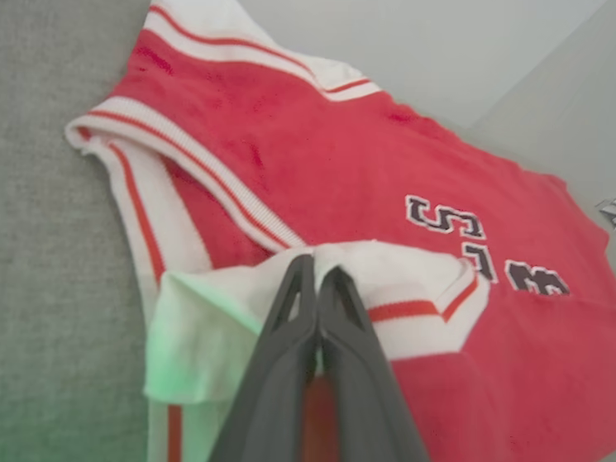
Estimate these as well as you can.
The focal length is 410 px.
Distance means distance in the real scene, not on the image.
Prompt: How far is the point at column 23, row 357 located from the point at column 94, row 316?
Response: 2.0 centimetres

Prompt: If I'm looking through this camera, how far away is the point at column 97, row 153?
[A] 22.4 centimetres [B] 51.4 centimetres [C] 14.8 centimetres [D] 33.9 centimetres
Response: [C]

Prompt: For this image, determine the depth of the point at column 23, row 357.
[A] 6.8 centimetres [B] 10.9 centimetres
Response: [B]

